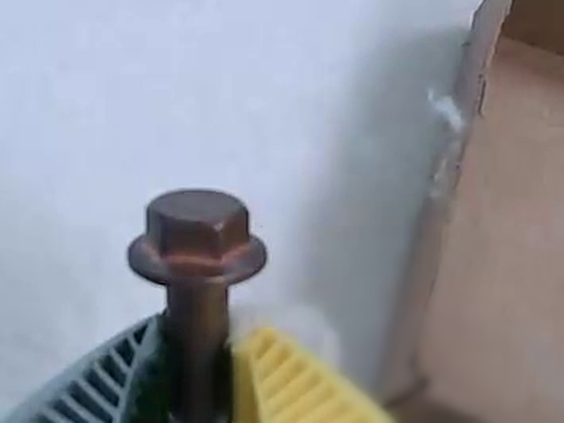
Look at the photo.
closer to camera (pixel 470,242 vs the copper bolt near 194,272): The copper bolt near 194,272
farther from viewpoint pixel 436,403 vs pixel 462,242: Pixel 462,242
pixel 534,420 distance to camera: 22 cm
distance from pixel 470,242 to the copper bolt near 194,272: 15 cm
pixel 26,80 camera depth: 24 cm
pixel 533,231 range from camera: 25 cm
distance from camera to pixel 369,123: 26 cm
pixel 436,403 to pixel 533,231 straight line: 10 cm
